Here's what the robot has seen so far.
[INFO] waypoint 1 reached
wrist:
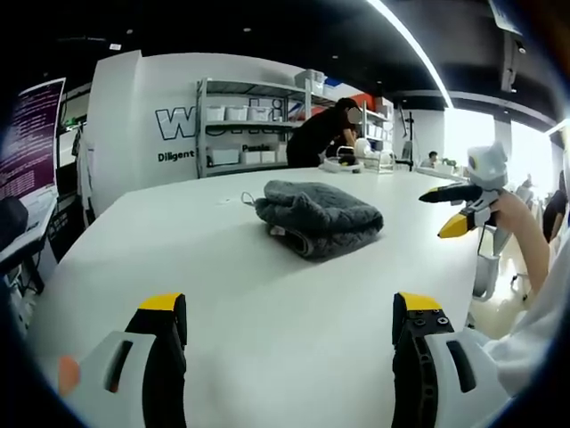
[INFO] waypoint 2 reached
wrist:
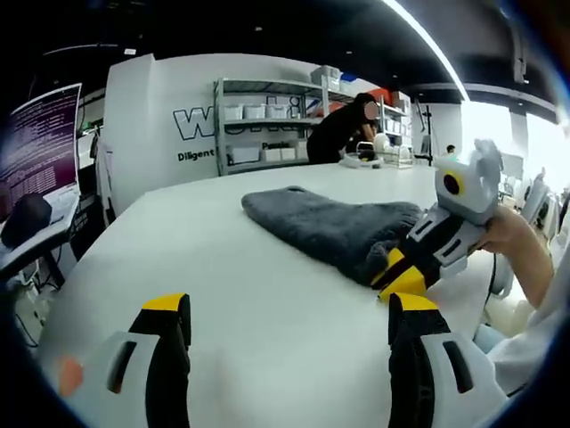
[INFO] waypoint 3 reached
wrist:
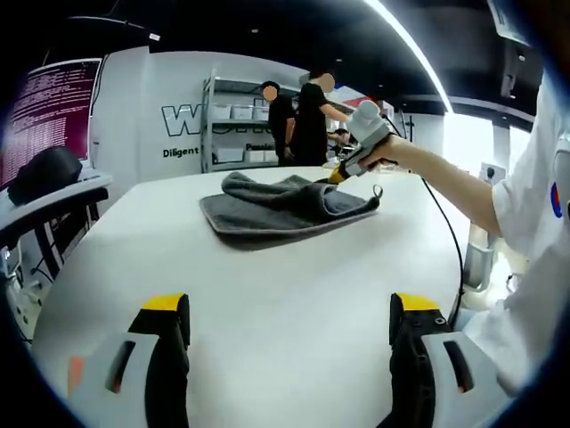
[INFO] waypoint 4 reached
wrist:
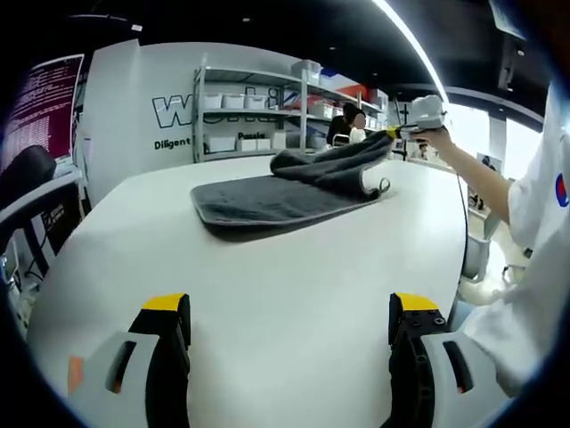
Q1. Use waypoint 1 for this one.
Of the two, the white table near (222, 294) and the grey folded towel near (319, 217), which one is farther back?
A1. grey folded towel

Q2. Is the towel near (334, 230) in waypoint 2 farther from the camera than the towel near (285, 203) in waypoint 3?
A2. no

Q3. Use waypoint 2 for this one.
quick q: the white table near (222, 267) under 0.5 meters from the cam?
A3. yes

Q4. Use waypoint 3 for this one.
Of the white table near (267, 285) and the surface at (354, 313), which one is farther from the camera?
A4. white table near (267, 285)

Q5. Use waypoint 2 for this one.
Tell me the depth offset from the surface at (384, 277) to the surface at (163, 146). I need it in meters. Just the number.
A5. 1.89

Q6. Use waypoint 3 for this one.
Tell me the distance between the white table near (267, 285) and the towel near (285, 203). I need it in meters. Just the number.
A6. 0.23

